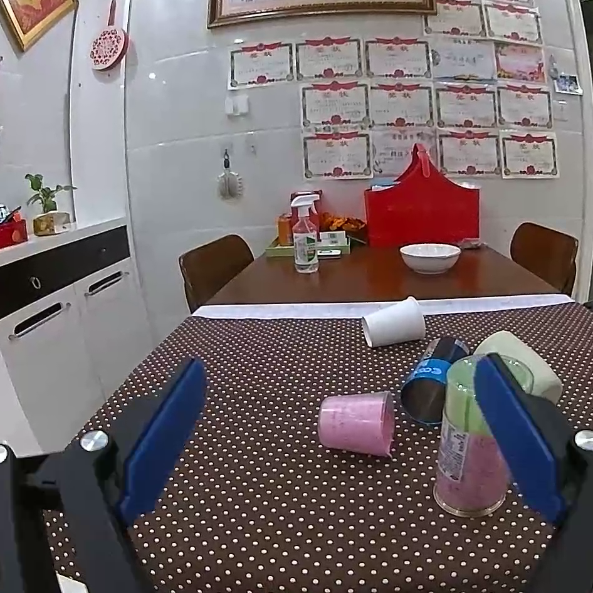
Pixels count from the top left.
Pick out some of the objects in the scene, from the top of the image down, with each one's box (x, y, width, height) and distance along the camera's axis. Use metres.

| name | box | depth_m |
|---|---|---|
| red basket | [364, 144, 116, 103] | 1.353 |
| green potted plant | [25, 174, 50, 62] | 1.129 |
| clear spray bottle | [291, 194, 28, 79] | 1.085 |
| brown wooden chair | [510, 222, 68, 73] | 1.137 |
| brown wooden chair | [179, 234, 74, 79] | 1.101 |
| white bowl | [400, 243, 61, 32] | 0.990 |
| white cup | [362, 296, 64, 51] | 0.598 |
| pink green plastic bottle | [434, 356, 99, 161] | 0.256 |
| pink cup | [318, 392, 76, 65] | 0.352 |

